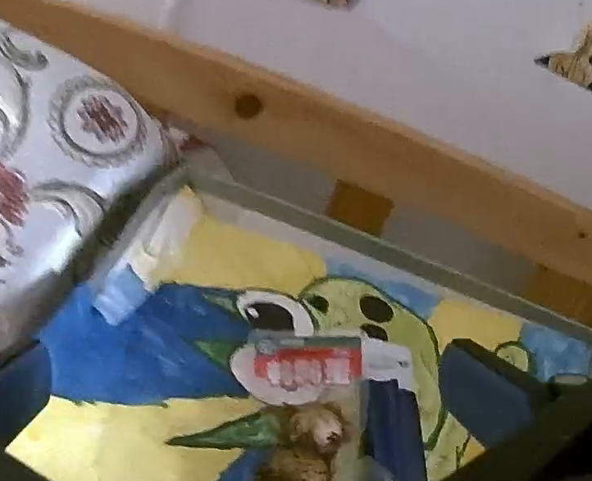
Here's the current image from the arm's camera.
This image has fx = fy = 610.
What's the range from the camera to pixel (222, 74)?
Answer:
17.1 in.
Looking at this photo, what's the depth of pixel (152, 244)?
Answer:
14.5 in.
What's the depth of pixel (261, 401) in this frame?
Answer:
12.8 in.
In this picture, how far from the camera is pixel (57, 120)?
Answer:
13.4 in.
